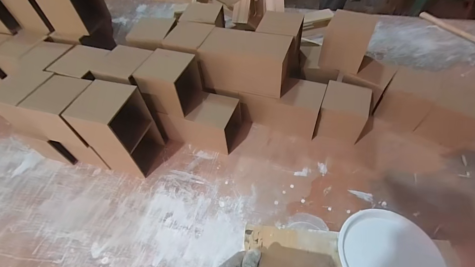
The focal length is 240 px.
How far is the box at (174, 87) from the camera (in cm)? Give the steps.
Endpoints: (135, 82), (201, 82)
True size ≈ 16.5 cm
Size in the image = 201 - 135 = 66 px
Depth = focal length × true size / size in the image = 240 × 16.5 / 66 = 60.0 cm
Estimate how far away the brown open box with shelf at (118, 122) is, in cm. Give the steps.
Endpoints: (82, 92), (152, 166)
True size ≈ 24.9 cm
Size in the image = √((152 - 82)² + (166 - 92)²) = 102 px
Depth = focal length × true size / size in the image = 240 × 24.9 / 102 = 58.6 cm
